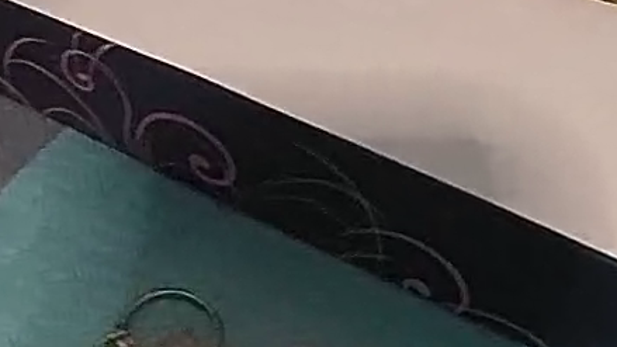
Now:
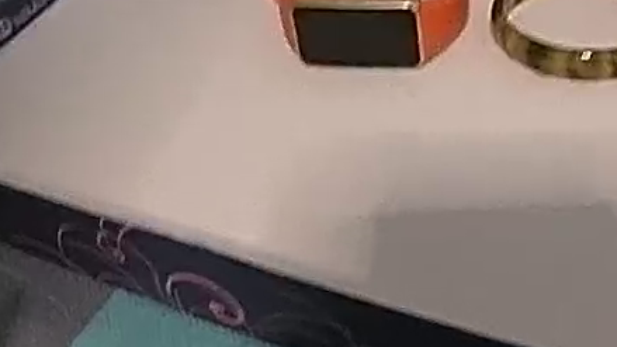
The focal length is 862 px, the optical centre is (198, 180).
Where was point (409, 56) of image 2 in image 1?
out of view
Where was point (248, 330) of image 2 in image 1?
[234, 197]
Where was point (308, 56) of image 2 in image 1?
out of view
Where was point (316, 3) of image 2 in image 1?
out of view
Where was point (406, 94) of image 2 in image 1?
out of view
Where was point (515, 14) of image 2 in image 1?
out of view
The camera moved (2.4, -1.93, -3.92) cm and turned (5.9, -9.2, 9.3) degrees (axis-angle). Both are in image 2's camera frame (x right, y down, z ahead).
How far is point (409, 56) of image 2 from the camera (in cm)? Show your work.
Match in image 1: out of view, so can't triangulate
Depth ≈ 26.7 cm
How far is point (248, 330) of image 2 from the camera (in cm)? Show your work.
Match in image 1: (234, 197)
Lens distortion: small
Without the rotation = (234, 197) rotated by (-5.9, 9.2, -9.3) degrees = (385, 270)
Shift in x = 385 - 248 = 137 px
Pixels from centre = 385 - 198 = 187 px
Depth = (focal length * move right - pixels from centre * move ahead) / shift = (862 * 2.4 - 187 * (-3.92)) / 137 = (2068.8 - (-733.04)) / 137 = 2801.84 / 137 = 20.5 cm
